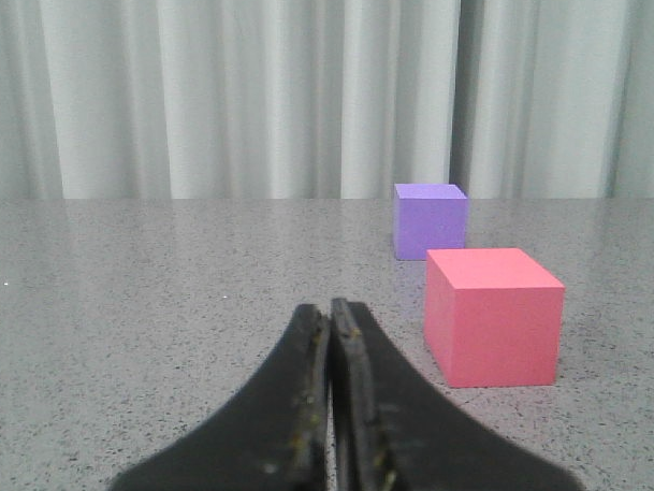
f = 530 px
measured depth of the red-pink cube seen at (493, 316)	29.0cm
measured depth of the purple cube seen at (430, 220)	47.9cm
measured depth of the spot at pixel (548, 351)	30.0cm
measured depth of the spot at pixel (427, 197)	47.7cm
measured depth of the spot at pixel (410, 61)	68.6cm
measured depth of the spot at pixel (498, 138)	69.9cm
